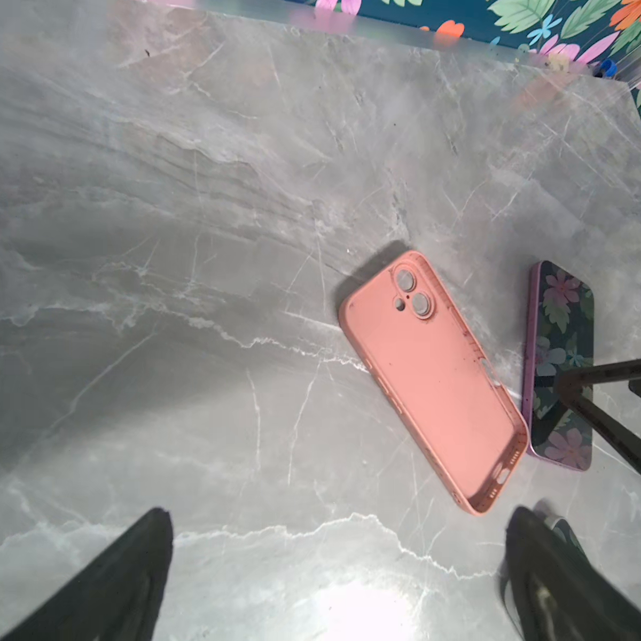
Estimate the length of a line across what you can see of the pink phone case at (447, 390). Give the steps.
Physical size ≈ 15.5 cm
Edges: (373, 277), (507, 481)
Apparent size = sqrt((507 - 373)^2 + (481 - 277)^2) = 244 px
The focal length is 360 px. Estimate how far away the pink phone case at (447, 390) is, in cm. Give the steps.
Depth = focal length * physical size / apparent size = 360 * 15.5 / 244 = 22.9 cm
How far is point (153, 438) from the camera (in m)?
0.156
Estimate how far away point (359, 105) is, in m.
0.250
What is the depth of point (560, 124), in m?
0.372
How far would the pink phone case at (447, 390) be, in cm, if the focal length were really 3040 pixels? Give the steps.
Depth = focal length * physical size / apparent size = 3040 * 15.5 / 244 = 193.1 cm
